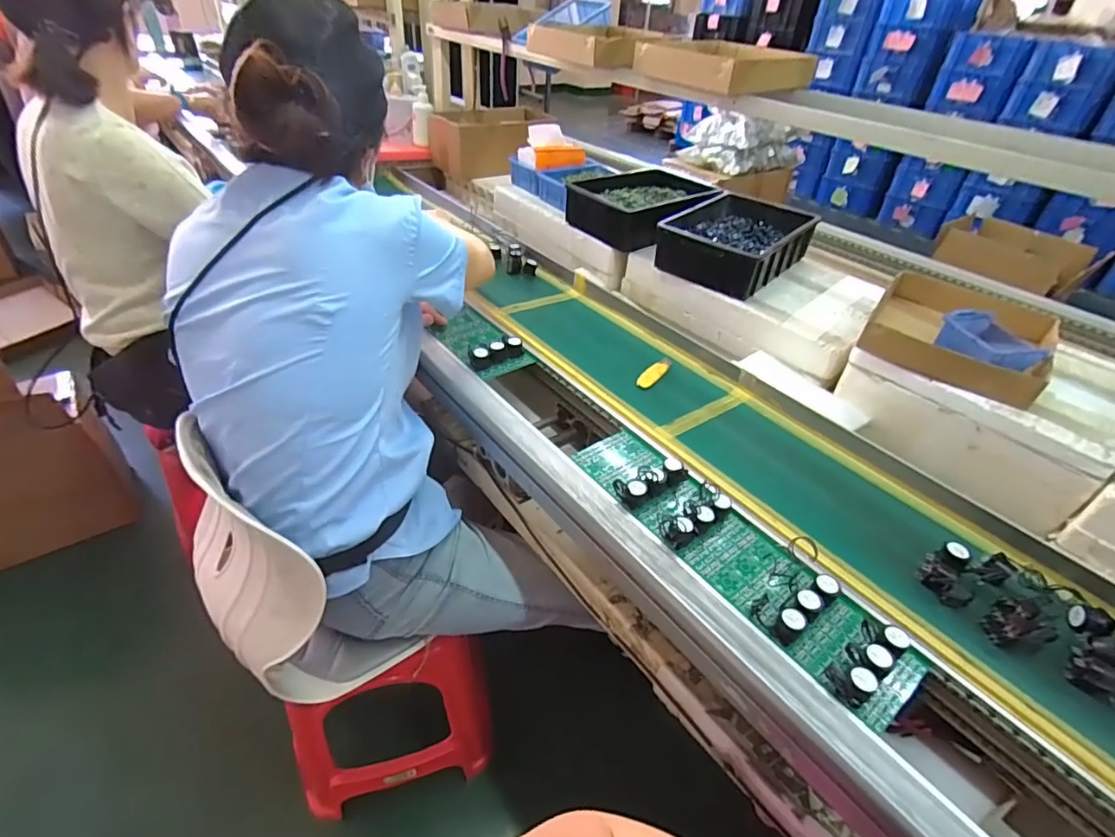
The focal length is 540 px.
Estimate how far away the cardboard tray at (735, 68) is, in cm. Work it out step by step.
Edges: (634, 55), (812, 79)
Real size ≈ 29.9 cm
Apparent size = √((812 - 634)² + (79 - 55)²) = 180 px
Distance from the camera = focal length · real size / apparent size = 540 · 29.9 / 180 = 89.7 cm
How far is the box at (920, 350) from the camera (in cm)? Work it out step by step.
Edges: (872, 309), (1052, 371)
Real size ≈ 27.3 cm
Apparent size = √((1052 - 872)² + (371 - 309)²) = 190 px
Distance from the camera = focal length · real size / apparent size = 540 · 27.3 / 190 = 77.6 cm
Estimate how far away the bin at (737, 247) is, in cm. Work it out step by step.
Edges: (658, 224), (799, 261)
Real size ≈ 27.8 cm
Apparent size = √((799 - 658)² + (261 - 224)²) = 146 px
Distance from the camera = focal length · real size / apparent size = 540 · 27.8 / 146 = 102.8 cm
